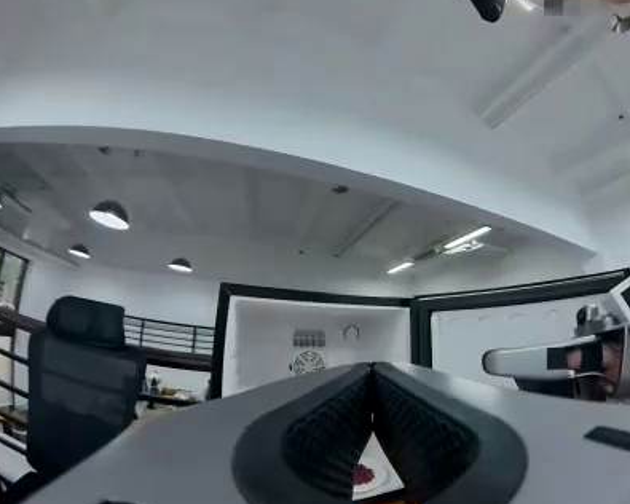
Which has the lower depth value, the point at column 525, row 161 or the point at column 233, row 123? the point at column 233, row 123
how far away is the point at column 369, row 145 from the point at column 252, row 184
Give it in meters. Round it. 2.0 meters
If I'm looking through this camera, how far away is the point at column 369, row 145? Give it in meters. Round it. 1.6 meters
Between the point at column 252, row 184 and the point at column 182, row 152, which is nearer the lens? the point at column 182, row 152
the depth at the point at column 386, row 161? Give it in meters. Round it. 1.6 meters
